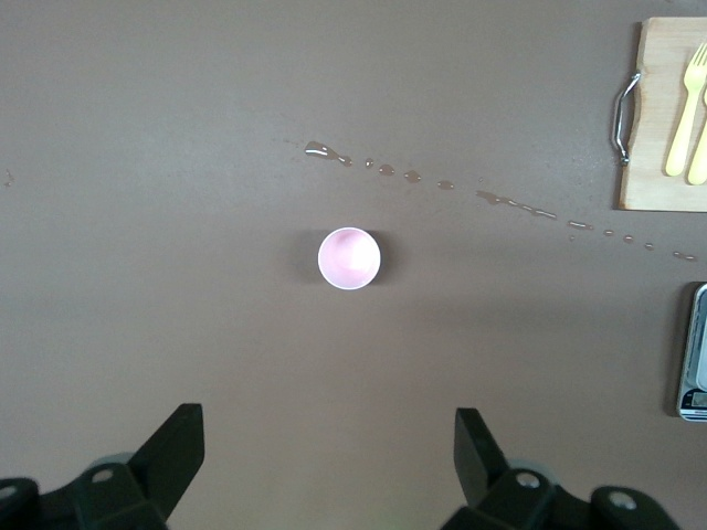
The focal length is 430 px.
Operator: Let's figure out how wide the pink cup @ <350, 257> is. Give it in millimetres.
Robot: roughly 85 mm
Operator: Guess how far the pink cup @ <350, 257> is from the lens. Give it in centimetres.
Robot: roughly 60.6 cm
